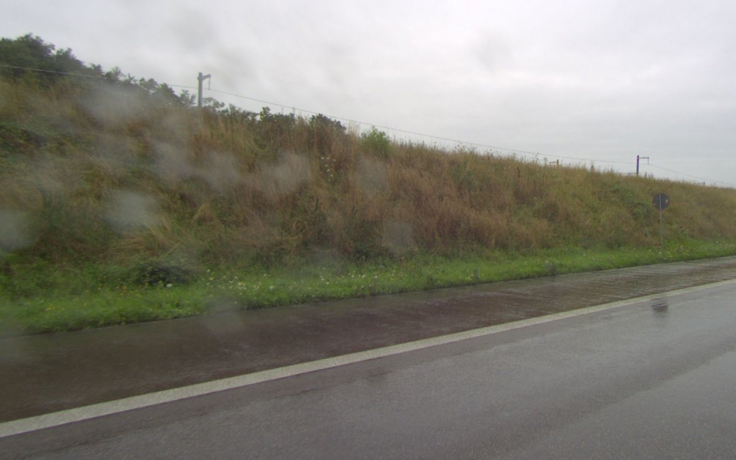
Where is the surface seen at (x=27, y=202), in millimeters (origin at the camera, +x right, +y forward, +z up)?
(-6991, 11331, 541)

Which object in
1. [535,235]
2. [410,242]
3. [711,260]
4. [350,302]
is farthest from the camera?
[711,260]

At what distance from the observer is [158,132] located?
51.9 feet

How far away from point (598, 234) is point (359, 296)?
1592 centimetres

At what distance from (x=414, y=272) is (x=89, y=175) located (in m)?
7.76

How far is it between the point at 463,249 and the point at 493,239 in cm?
153

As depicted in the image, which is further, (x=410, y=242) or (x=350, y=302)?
(x=410, y=242)

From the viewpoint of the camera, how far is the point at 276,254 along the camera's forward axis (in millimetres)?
12647

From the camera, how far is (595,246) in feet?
70.3

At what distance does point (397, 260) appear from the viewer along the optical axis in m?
14.8

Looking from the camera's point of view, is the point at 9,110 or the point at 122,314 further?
the point at 9,110

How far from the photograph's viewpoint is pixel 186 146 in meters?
14.4

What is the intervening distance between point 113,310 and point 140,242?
395 cm

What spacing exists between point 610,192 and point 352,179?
59.5 ft

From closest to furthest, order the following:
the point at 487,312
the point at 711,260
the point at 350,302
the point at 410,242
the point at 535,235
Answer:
the point at 350,302 < the point at 410,242 < the point at 487,312 < the point at 535,235 < the point at 711,260

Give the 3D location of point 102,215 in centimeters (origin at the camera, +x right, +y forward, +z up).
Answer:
(-555, 1148, 30)

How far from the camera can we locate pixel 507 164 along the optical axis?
83.2ft

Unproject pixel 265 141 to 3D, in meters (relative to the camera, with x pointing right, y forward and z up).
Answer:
(-3.46, 18.15, 2.88)

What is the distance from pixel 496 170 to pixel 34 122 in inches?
675

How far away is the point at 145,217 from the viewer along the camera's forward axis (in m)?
12.3

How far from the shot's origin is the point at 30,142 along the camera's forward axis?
1289cm

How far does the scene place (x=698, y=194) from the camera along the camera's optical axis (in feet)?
122

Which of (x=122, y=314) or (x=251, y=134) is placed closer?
(x=122, y=314)
